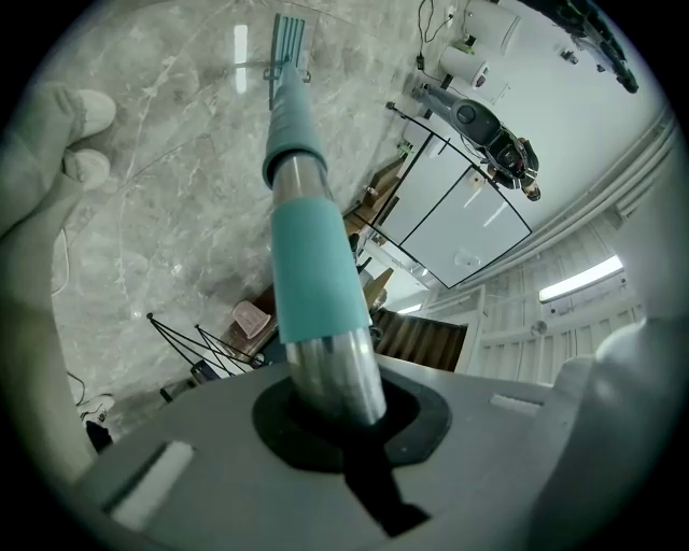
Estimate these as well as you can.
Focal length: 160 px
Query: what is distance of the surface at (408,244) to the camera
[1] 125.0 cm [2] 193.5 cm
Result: [2]
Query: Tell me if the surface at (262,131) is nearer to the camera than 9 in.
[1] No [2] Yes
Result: [1]
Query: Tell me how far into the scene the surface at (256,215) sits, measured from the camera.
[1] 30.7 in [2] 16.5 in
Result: [1]
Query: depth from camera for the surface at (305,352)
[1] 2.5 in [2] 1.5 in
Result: [1]
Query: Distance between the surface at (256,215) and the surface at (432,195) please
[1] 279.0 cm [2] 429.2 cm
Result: [1]
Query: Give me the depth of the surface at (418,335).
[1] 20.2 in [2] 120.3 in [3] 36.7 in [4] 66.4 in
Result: [2]
